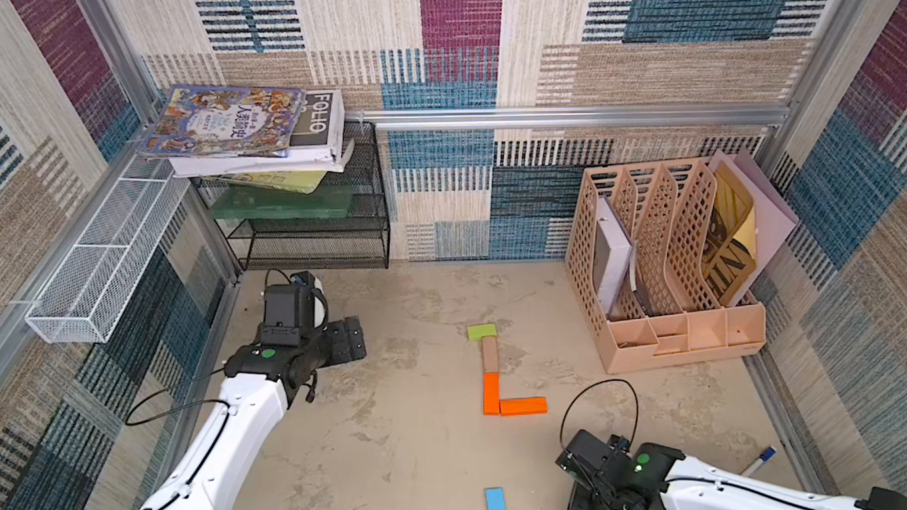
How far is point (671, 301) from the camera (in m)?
1.059
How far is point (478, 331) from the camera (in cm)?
110.2
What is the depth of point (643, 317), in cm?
101.6
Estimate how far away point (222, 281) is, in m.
1.243
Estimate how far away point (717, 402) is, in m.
0.993
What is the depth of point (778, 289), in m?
1.041
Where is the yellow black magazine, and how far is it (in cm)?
(730, 253), 99.6 cm
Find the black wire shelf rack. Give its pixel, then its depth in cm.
(261, 245), 121.0 cm
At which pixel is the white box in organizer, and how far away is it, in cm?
(612, 247), 95.9 cm
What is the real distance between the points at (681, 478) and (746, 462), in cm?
44.0
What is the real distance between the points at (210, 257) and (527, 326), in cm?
75.6
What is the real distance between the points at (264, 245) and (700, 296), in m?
1.001
